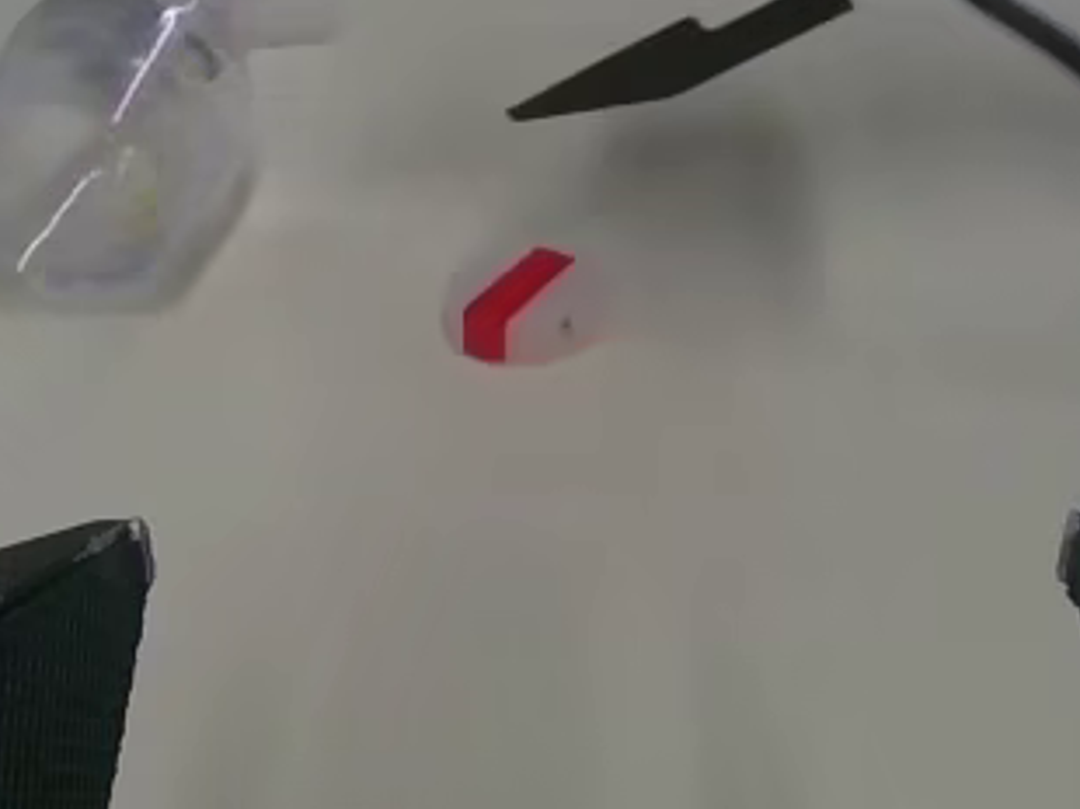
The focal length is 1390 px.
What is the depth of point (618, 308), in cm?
33.8
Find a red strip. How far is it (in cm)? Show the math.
Position in the image: (541, 266)
Opposite edges: (471, 353), (544, 250)
Size in the image = √((544 - 471)² + (353 - 250)²) = 126 px
True size ≈ 3.2 cm
Distance = focal length × true size / size in the image = 1390 × 3.2 / 126 = 35.3 cm
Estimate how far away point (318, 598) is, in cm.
26.9
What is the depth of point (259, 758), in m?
0.238
